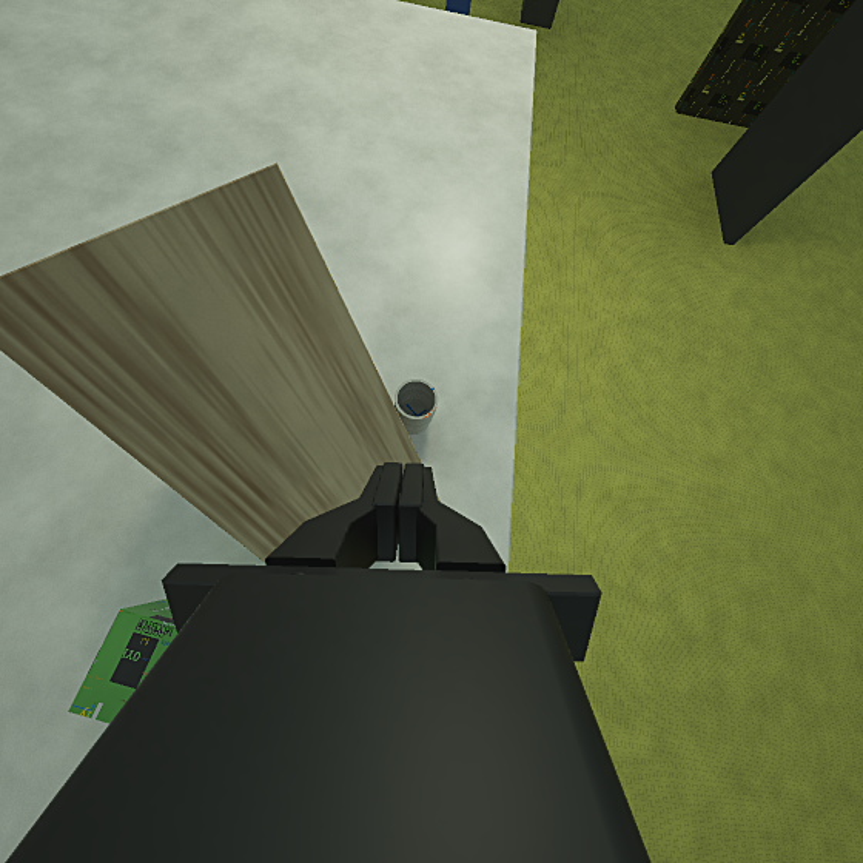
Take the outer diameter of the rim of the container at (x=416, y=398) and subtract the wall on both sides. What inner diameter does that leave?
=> 2.9 centimetres.
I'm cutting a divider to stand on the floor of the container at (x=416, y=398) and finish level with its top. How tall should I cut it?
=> 3.9 centimetres.
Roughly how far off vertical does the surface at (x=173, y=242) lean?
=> 38 degrees.
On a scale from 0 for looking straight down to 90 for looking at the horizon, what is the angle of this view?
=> 19 degrees.
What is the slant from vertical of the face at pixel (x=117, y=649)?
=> 90 degrees.
